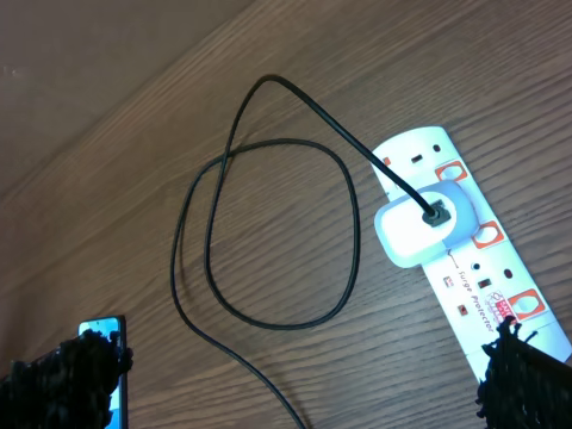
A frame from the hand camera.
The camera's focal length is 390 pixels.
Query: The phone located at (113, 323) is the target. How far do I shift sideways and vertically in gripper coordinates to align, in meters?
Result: Left 0.230 m, then down 0.239 m
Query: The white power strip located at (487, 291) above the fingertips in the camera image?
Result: Yes
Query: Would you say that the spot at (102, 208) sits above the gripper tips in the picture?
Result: Yes
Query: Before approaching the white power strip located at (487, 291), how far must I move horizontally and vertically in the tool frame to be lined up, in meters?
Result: Right 0.130 m, then down 0.095 m
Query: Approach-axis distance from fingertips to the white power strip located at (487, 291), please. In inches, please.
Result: About 6.2 in
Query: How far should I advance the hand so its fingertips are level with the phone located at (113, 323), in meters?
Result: About 0.289 m
